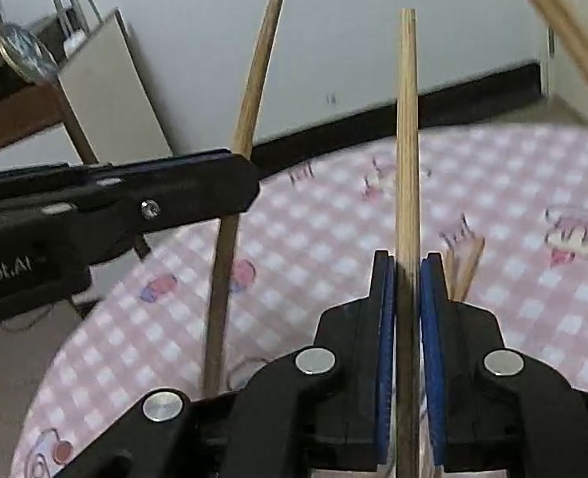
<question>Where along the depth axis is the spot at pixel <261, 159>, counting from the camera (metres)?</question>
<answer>Close to 1.725 metres.</answer>
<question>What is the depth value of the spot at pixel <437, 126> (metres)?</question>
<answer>It's roughly 1.654 metres from the lens.</answer>
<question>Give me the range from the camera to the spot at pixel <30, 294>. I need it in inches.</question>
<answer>It's about 3.0 inches away.</answer>
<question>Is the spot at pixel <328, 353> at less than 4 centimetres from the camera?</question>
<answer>No</answer>
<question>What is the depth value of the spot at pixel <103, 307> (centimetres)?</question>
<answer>Depth: 37.0 centimetres.</answer>
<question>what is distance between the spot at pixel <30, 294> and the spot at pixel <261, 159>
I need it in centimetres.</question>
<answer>It comes to 167.4 centimetres.</answer>
